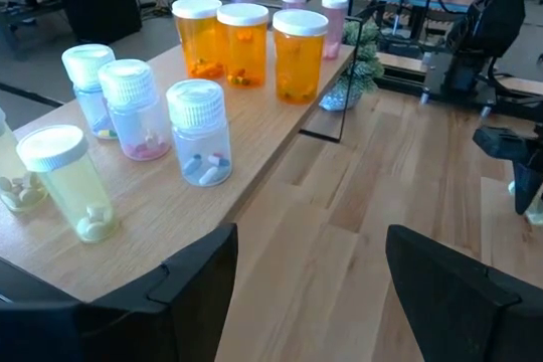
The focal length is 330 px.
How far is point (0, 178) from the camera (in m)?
0.183
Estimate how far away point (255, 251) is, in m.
0.354
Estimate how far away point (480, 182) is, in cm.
44.8
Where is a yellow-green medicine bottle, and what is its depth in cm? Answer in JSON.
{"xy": [52, 149], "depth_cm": 14.3}
